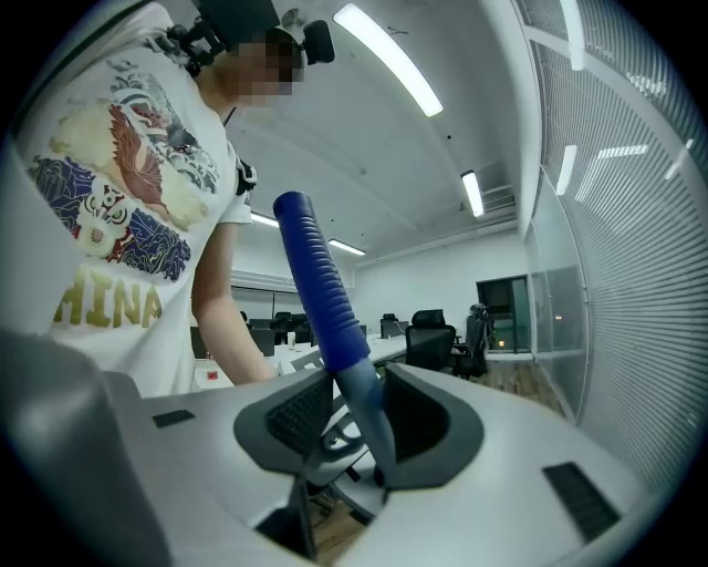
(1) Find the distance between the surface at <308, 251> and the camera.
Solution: Close to 4.3 in.
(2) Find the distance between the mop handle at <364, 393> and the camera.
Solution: Close to 3.9 in.
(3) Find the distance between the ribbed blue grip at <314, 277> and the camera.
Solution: Close to 4.2 in.
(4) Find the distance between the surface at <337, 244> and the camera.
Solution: Close to 155.4 in.
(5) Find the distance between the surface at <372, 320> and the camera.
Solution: Close to 200.5 in.
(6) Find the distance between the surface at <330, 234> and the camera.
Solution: Close to 176.0 in.
